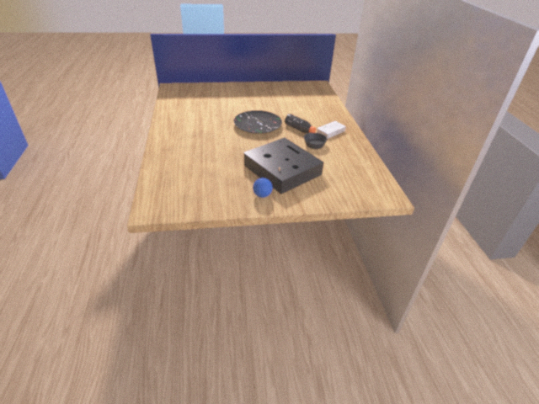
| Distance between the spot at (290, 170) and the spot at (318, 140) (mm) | 318 |
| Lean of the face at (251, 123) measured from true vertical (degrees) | 90 |
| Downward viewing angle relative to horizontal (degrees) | 39 |
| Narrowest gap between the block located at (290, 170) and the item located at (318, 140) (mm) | 77 |
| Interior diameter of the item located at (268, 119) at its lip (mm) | 196 |
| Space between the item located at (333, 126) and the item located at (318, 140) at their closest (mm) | 29 |
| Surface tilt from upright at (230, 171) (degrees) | 90 |
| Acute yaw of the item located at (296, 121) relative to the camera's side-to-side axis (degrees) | 44 |
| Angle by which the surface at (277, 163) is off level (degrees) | 2 |
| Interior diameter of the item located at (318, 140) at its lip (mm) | 88 |
